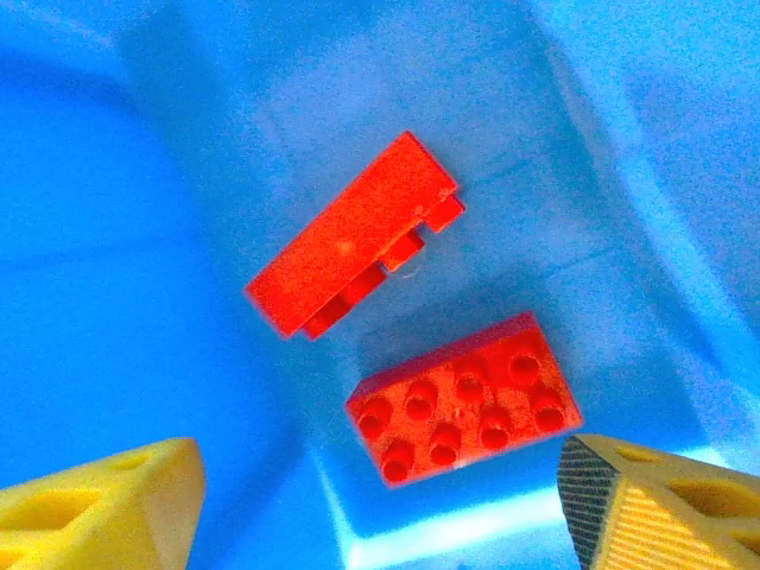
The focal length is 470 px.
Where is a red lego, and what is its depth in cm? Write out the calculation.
Pixel: (487, 394)
Endpoints: (366, 446), (557, 367)
Size in the image = √((557 − 366)² + (446 − 367)²) = 207 px
Real size ≈ 6.3 cm
Distance = focal length × real size ÷ size in the image = 470 × 6.3 ÷ 207 = 14.3 cm
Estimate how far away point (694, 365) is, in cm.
13.8
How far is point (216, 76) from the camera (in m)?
0.158
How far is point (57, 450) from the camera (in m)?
0.102
